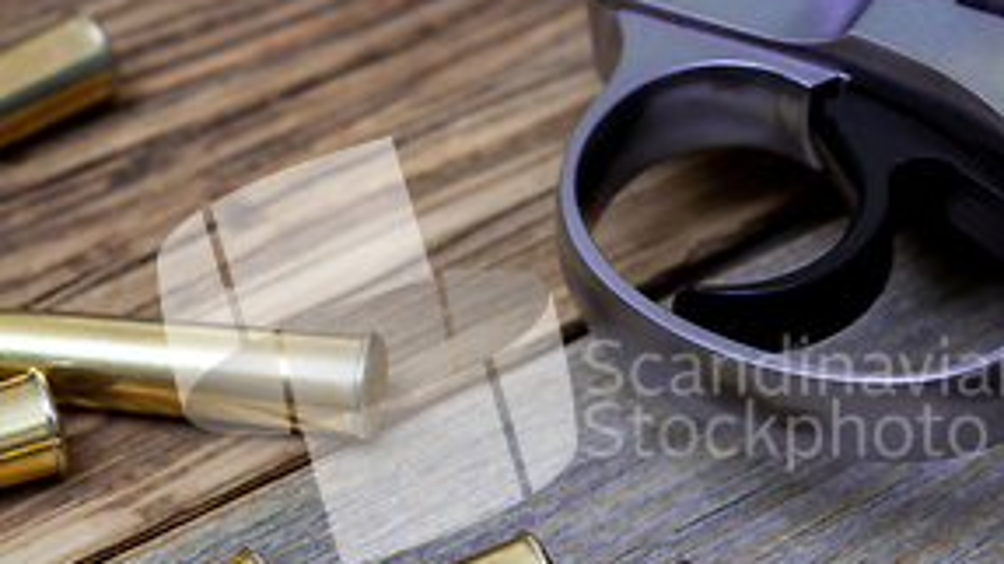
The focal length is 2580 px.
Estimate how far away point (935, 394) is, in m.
0.215
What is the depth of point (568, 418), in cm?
23.6
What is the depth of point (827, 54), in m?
0.229
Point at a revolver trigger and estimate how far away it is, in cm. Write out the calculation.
Location: (879, 208)
Opposite edges: (701, 327), (984, 162)
Size in the image = √((984 − 701)² + (327 − 162)²) = 328 px
Real size ≈ 2.9 cm
Depth = focal length × real size ÷ size in the image = 2580 × 2.9 ÷ 328 = 22.8 cm
